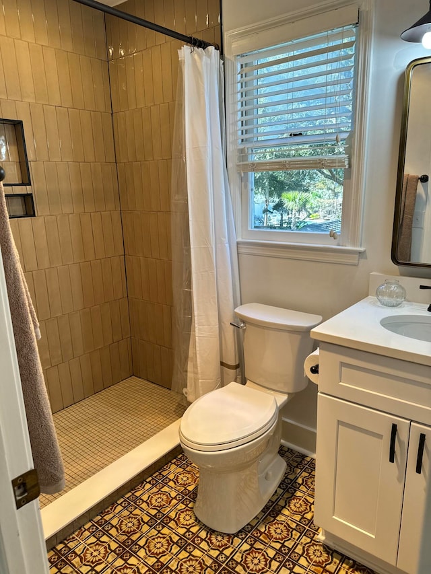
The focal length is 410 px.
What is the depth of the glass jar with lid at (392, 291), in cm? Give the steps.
Opposite edges: (375, 293), (406, 293)
True size ≈ 12.4 cm
Size in pixels = 406 − 375 = 31 px
Depth = focal length × true size / size in pixels = 410 × 12.4 / 31 = 164.0 cm
